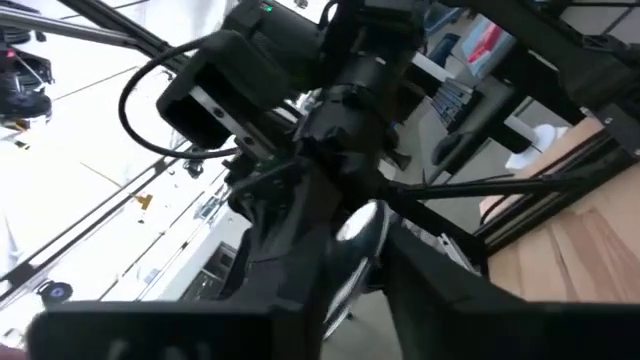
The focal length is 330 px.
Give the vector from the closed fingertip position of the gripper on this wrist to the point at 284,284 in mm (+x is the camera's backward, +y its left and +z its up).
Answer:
(43, 19, -2)

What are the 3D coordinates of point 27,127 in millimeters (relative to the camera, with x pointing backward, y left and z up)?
(-2602, 2401, 456)

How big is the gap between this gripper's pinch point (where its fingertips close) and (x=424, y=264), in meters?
0.034

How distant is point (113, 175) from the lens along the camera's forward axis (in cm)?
341.9

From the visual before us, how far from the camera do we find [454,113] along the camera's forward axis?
102.5 centimetres

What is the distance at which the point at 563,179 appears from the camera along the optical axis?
1.725 feet

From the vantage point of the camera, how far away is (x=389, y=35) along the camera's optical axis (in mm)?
242

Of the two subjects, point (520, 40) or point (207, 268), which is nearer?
point (520, 40)

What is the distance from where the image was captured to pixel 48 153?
280.9cm

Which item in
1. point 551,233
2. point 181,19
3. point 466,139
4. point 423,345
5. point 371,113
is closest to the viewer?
point 423,345

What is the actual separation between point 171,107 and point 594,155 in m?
0.635

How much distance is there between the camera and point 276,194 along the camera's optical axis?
161 millimetres

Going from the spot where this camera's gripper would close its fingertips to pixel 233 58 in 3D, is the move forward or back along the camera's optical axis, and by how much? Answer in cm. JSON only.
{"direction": "forward", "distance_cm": 3.1}

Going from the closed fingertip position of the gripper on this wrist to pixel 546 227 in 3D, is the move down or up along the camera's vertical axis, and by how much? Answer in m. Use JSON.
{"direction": "down", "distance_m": 0.058}

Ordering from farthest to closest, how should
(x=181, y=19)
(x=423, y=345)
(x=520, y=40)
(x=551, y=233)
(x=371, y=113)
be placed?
(x=181, y=19), (x=551, y=233), (x=520, y=40), (x=371, y=113), (x=423, y=345)

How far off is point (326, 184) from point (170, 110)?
84 millimetres

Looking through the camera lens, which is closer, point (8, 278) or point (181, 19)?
point (8, 278)

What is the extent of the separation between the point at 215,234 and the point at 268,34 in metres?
3.751

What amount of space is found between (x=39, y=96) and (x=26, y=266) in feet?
4.905

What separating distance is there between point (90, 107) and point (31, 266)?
1.478 metres

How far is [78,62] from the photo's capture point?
2.754 meters

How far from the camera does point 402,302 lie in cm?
9.2

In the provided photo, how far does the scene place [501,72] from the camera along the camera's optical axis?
82.9cm

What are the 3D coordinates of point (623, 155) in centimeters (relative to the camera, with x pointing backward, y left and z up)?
(-47.7, -44.3, 4.2)

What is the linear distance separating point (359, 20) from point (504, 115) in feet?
2.620

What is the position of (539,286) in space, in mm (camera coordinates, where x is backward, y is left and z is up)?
(-508, -340, -162)

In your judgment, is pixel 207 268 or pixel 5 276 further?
pixel 207 268
